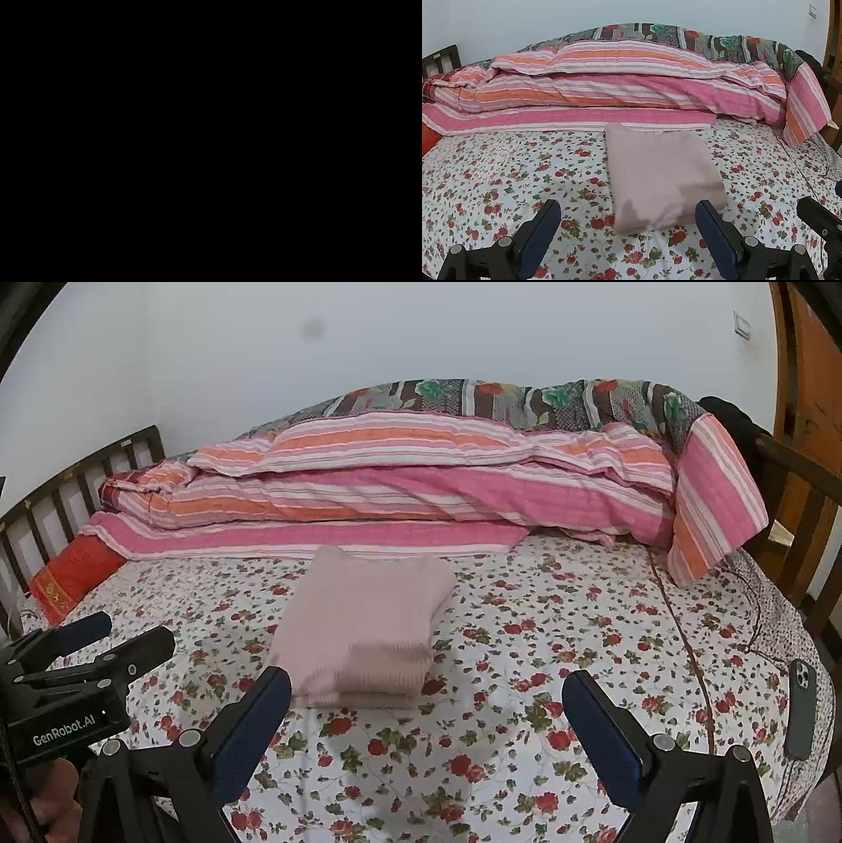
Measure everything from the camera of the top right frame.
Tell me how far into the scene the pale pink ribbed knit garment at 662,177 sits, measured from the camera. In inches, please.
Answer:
12.8 inches
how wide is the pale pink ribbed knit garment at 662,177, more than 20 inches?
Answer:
No
